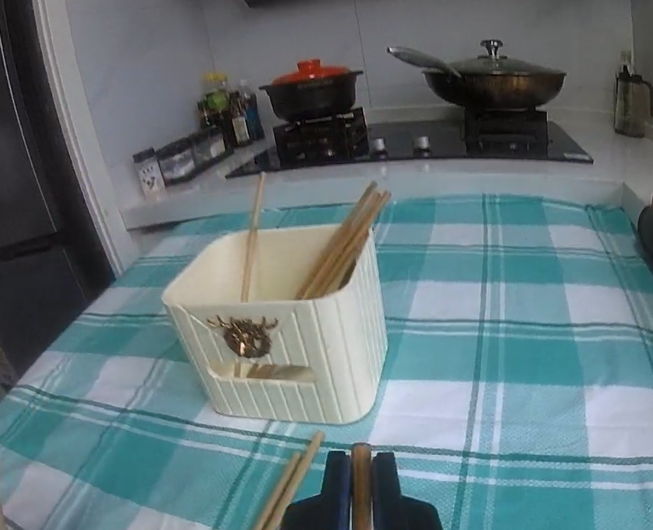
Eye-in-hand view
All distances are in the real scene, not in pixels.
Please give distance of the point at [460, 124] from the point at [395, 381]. about 87.9 cm
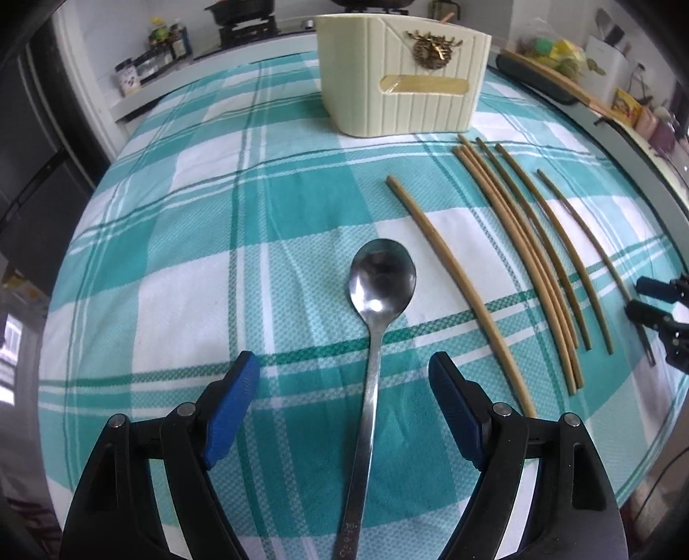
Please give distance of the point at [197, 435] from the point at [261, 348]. about 7.1 cm
